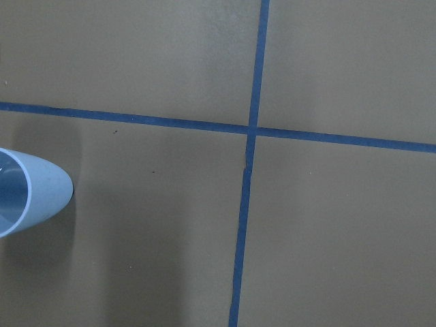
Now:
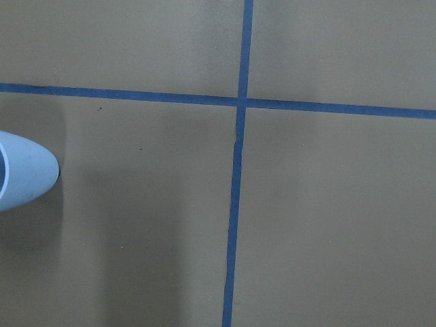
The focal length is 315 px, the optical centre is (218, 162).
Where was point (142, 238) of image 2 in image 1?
[151, 258]
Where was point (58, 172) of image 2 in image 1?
[72, 193]
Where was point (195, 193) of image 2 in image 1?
[204, 217]
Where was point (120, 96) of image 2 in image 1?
[135, 120]
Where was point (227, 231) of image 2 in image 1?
[233, 255]
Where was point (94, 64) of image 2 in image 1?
[112, 89]
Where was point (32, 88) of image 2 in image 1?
[51, 109]
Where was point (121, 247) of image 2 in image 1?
[130, 267]
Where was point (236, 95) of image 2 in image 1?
[246, 124]
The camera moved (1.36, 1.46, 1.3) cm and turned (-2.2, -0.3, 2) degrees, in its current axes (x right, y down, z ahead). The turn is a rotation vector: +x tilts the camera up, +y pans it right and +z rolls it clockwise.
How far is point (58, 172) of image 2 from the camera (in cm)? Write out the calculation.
Match in image 1: (72, 193)
Lens distortion: small
Without the rotation = (72, 193) rotated by (2.2, 0.3, -2) degrees = (75, 186)
Disparity in x = 75 - 58 = 17 px
Pixels from centre = 75 - 218 = -143 px
Depth = (focal length × move right - pixels from centre × move ahead) / disparity = (315 × 1.36 - (-143) × 1.3) / 17 = (428.4 - (-185.9)) / 17 = 614.3 / 17 = 36.1 cm
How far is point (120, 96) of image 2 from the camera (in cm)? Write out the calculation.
Match in image 1: (135, 120)
Lens distortion: small
Without the rotation = (135, 120) rotated by (2.2, 0.3, -2) degrees = (135, 111)
Disparity in x = 135 - 120 = 15 px
Pixels from centre = 135 - 218 = -83 px
Depth = (focal length × move right - pixels from centre × move ahead) / disparity = (315 × 1.36 - (-83) × 1.3) / 15 = (428.4 - (-107.9)) / 15 = 536.3 / 15 = 35.8 cm
